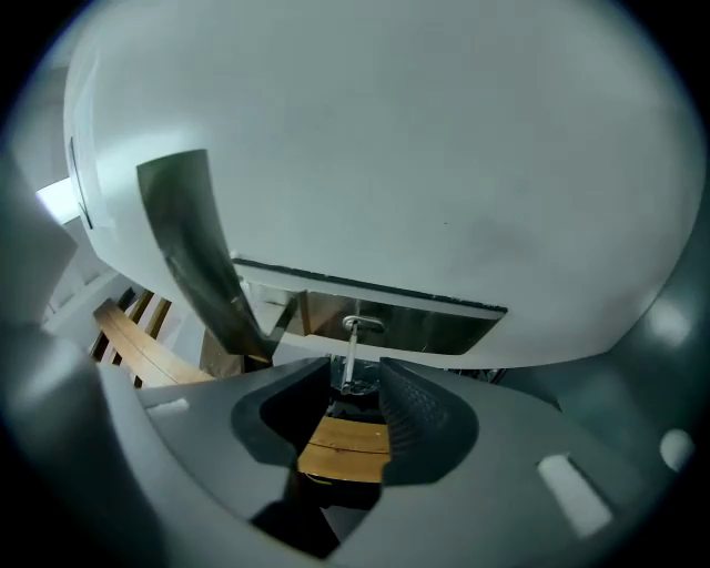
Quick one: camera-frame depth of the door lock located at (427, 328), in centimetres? 13.3 centimetres
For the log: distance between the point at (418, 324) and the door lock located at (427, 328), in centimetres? 1.1 centimetres
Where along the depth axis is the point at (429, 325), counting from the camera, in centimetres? 13.1 centimetres
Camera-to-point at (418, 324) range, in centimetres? 13.1 centimetres
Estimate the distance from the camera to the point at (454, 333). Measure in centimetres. 13.6 centimetres
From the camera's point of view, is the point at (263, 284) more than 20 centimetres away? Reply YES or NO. NO
